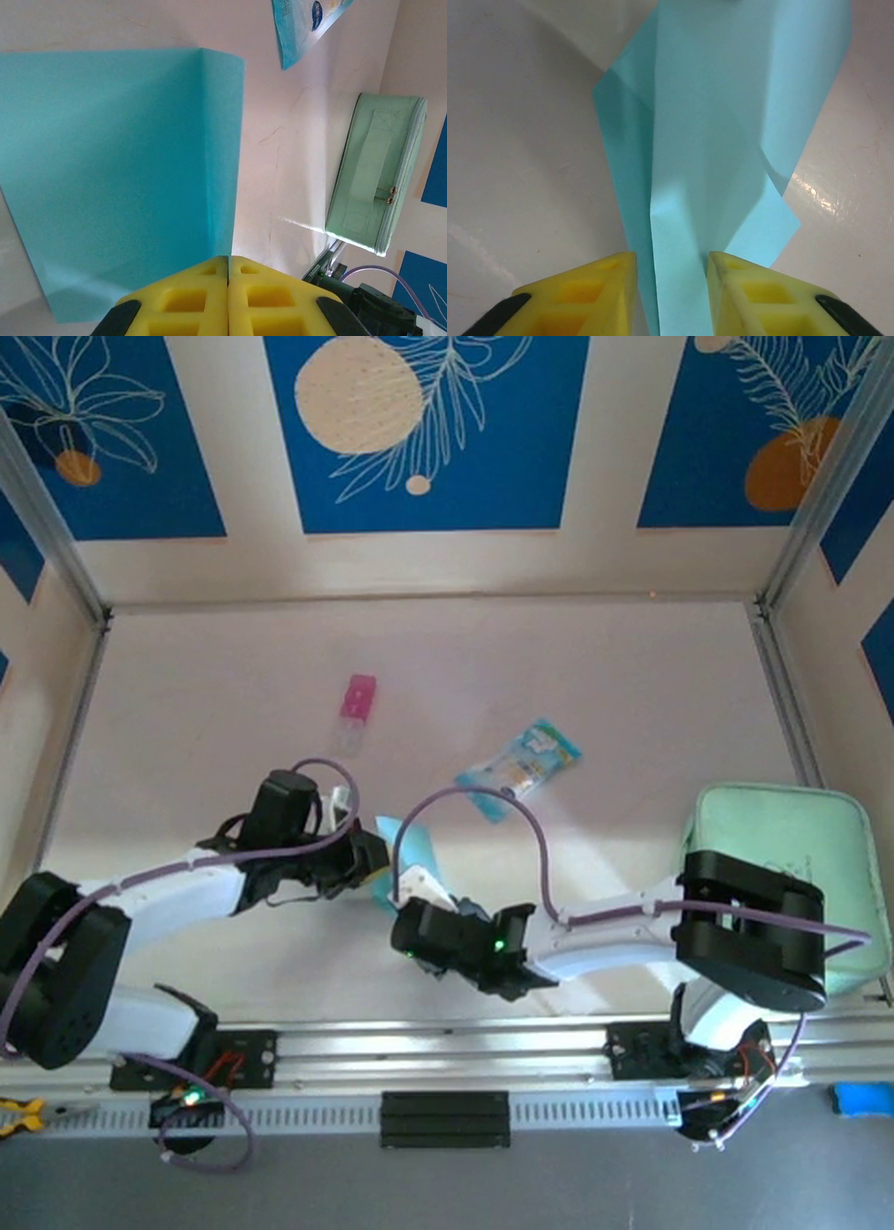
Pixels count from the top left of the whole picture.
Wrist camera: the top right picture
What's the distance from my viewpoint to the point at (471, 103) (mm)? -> 117
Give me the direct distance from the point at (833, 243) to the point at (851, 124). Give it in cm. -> 6.0
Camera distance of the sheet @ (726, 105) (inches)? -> 5.1
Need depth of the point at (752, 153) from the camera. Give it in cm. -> 12.5
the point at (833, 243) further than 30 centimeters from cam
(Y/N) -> N
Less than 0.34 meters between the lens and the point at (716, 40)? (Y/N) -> Y
